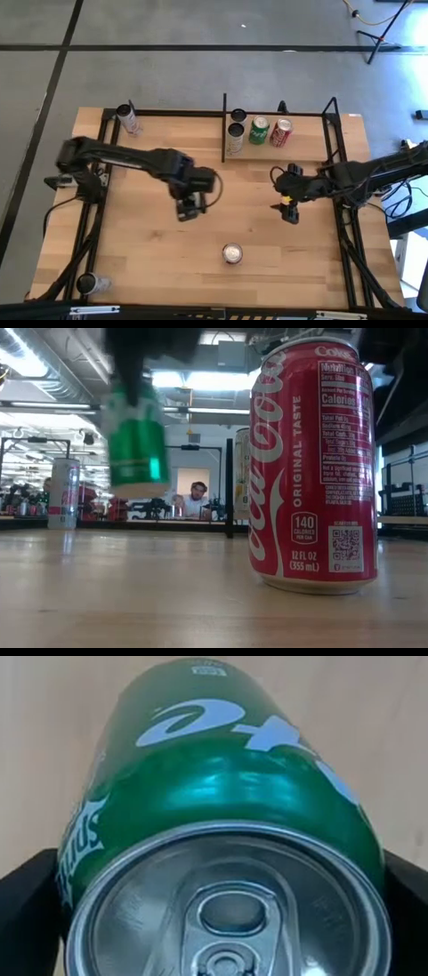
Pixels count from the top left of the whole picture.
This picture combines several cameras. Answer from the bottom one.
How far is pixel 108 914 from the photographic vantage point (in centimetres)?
8.0

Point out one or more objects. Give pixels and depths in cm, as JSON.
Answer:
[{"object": "green can", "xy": [221, 904], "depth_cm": 8.2}]

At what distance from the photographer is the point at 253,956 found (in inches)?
3.40

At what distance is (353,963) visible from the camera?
89 millimetres

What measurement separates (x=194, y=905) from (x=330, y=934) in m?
0.02

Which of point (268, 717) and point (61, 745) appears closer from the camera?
point (268, 717)

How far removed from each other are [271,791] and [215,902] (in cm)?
2.0

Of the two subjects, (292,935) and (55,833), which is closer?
(292,935)

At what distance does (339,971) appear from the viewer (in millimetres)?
90

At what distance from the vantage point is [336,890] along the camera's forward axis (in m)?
0.08

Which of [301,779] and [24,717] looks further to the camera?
[24,717]

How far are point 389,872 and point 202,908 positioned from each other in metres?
0.04

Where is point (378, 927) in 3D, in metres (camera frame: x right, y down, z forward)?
(0.027, 0.018, 0.086)

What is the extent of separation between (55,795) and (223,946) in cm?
18.7

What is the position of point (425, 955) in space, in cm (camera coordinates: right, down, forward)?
(3.1, 2.1, 7.9)

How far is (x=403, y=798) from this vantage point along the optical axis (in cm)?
28.8

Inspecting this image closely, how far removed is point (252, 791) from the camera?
0.250 ft

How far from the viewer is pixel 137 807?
0.253 ft
